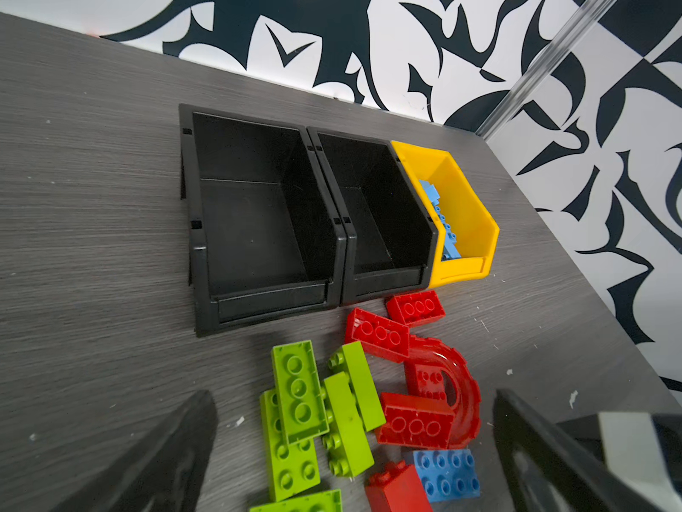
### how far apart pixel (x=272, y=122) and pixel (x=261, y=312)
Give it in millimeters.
186 mm.

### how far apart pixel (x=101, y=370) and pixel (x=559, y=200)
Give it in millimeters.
868 mm.

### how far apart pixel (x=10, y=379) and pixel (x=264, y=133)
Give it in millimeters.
258 mm.

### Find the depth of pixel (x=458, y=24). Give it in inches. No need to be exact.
21 in.

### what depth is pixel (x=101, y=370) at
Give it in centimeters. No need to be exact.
21 cm.

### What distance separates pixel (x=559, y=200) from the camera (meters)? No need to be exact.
0.68 m.

